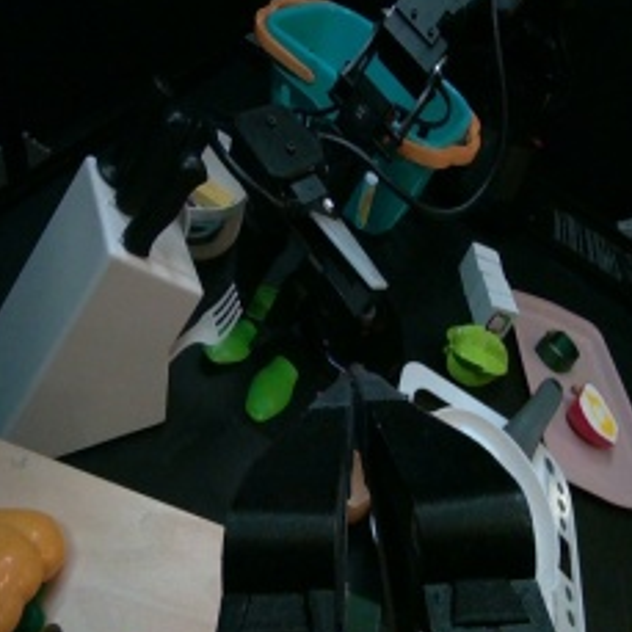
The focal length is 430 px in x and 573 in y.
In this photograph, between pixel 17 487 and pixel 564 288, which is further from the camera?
pixel 564 288

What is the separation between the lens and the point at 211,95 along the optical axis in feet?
2.122

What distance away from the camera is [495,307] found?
48.6cm

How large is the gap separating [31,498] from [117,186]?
0.453ft

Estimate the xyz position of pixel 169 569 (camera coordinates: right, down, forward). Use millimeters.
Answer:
(-58, 76, 173)

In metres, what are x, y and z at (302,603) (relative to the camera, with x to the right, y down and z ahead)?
(-0.002, 0.035, 0.069)

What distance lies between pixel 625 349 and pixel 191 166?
638 mm

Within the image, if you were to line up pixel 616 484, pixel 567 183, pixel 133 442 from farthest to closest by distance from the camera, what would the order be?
pixel 567 183
pixel 616 484
pixel 133 442

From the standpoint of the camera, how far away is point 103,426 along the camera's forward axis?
294mm

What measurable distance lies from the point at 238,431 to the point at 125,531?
0.171 meters

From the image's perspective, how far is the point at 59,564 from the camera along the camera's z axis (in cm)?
15.9

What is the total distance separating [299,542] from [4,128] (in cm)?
42.7

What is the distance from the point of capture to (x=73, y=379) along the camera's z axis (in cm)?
25.8

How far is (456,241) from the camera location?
60.6 centimetres

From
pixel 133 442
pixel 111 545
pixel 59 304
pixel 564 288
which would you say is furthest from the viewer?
pixel 564 288

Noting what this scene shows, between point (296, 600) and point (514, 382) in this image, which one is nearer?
point (296, 600)

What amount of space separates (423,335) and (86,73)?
0.433 meters

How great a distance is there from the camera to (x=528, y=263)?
2.094ft

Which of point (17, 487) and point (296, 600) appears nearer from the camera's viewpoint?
point (296, 600)

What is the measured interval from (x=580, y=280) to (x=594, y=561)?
0.389 metres

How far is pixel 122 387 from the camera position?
281 mm

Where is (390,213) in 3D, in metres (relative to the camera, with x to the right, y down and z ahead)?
(0.093, -0.095, 0.535)

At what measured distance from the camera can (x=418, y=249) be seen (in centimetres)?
56.5
